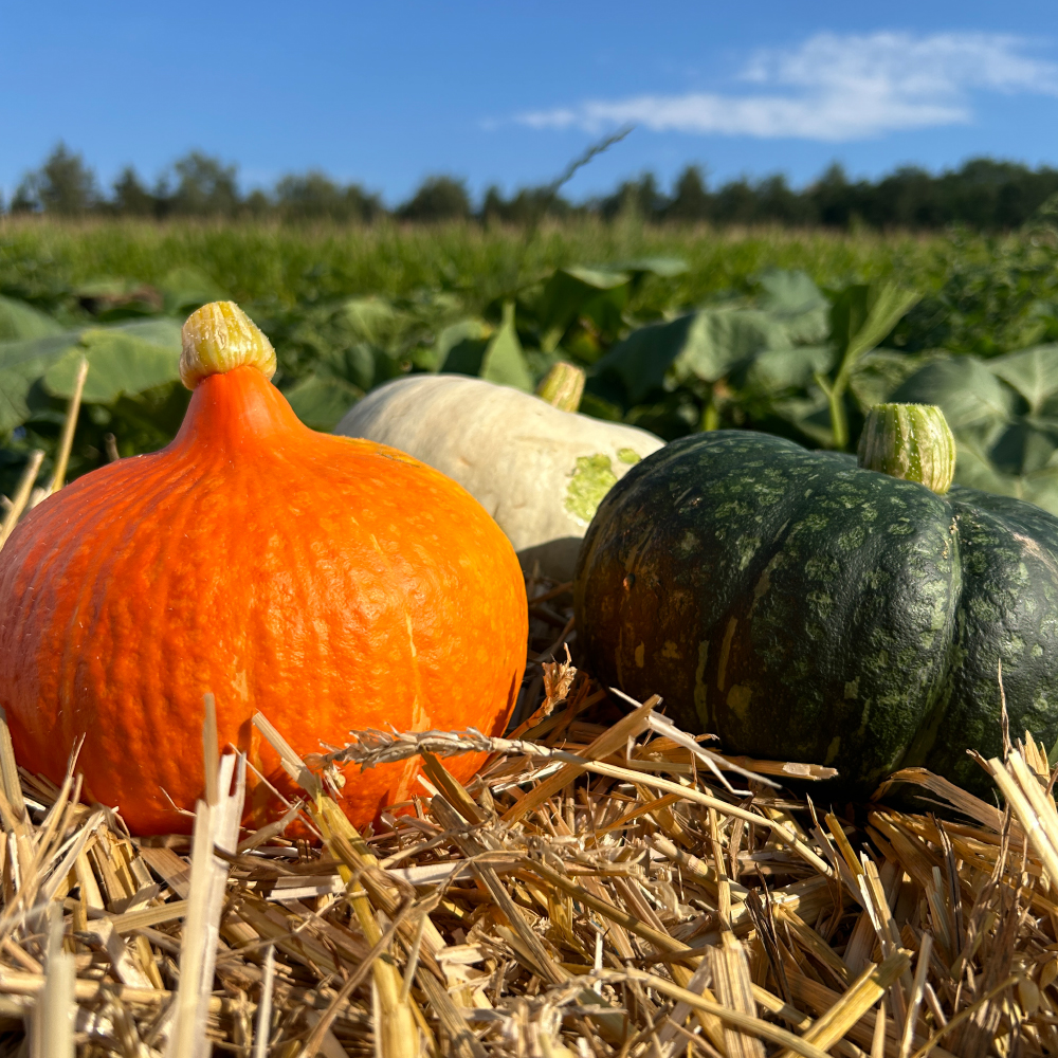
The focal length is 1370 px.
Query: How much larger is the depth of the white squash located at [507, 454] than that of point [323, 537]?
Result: 18.7 cm more distance.
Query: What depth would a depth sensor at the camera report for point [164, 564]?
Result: I'd estimate 51.4 cm.
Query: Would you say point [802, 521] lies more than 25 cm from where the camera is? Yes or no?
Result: Yes.
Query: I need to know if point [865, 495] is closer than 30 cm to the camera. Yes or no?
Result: No.
